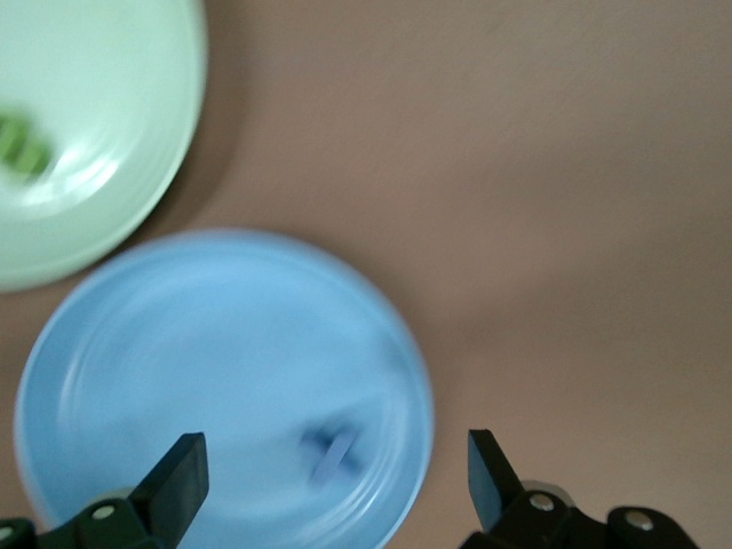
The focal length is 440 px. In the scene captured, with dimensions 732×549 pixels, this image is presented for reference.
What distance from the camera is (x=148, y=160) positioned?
21.2 centimetres

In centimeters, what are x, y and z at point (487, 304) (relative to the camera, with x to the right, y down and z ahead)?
(6.6, 1.6, 24.4)

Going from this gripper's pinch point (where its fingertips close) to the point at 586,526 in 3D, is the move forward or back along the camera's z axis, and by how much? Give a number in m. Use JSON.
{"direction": "back", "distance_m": 0.062}

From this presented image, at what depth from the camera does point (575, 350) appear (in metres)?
0.25

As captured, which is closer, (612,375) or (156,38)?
(156,38)

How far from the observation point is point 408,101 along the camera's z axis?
0.734 feet

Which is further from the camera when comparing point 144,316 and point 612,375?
point 612,375

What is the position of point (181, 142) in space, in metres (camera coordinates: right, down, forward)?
(-0.087, -0.062, 0.205)

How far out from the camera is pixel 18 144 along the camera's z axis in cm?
21.2

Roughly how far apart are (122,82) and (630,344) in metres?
0.30

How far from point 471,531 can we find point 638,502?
0.338ft

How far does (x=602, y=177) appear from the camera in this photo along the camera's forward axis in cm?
23.6

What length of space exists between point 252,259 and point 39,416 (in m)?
0.13

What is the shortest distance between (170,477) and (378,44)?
0.21 meters

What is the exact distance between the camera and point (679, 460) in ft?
0.86

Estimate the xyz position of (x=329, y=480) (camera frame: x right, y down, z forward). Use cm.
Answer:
(-2.1, 11.3, 24.3)

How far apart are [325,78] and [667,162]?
0.19 metres

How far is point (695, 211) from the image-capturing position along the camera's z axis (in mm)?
243

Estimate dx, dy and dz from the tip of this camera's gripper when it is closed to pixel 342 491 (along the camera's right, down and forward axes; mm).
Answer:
(-3, 59, 80)

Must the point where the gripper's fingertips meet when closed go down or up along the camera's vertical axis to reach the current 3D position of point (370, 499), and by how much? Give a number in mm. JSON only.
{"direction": "down", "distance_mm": 61}

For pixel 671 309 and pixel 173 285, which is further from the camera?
pixel 671 309

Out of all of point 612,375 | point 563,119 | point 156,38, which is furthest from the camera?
point 612,375

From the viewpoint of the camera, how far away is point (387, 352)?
9.10 inches

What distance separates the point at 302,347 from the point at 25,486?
0.544ft

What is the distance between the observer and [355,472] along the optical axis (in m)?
0.24

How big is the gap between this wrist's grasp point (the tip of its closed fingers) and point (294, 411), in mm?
82

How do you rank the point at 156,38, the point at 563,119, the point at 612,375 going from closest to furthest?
the point at 156,38, the point at 563,119, the point at 612,375
